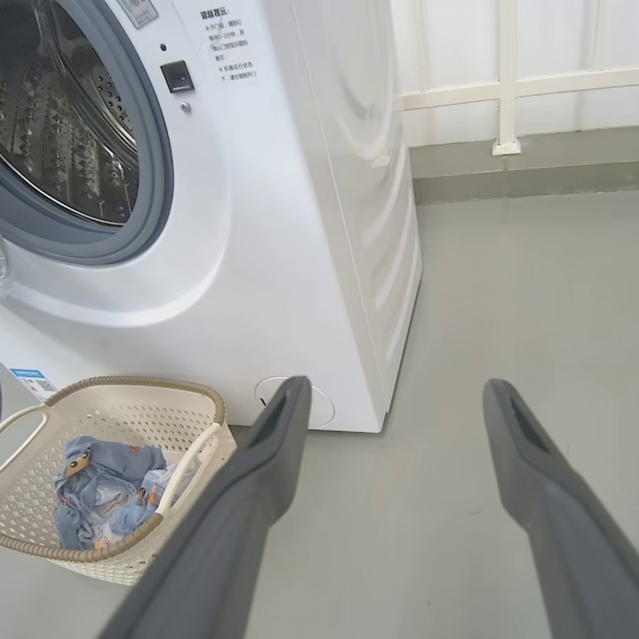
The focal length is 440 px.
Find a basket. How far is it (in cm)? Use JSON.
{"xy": [140, 411], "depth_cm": 60.4}
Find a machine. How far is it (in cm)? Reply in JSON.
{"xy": [172, 134], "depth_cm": 37.1}
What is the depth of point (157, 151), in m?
0.380
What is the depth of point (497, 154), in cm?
105.9
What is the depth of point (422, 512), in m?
0.497
